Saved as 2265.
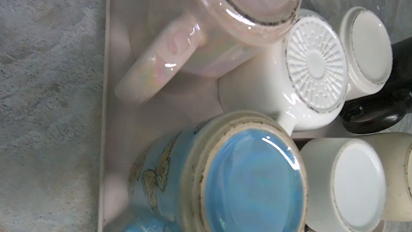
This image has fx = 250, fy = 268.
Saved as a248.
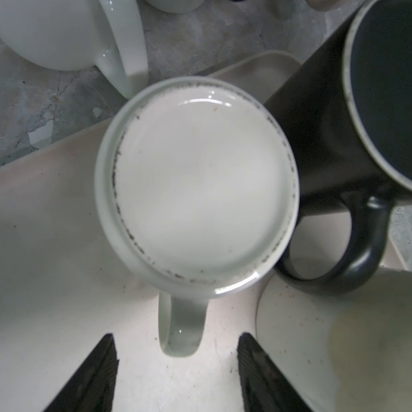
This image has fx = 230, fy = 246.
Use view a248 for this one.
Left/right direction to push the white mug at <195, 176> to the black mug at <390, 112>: right.
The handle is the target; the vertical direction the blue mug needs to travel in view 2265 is up.
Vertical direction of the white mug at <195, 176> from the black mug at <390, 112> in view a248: down
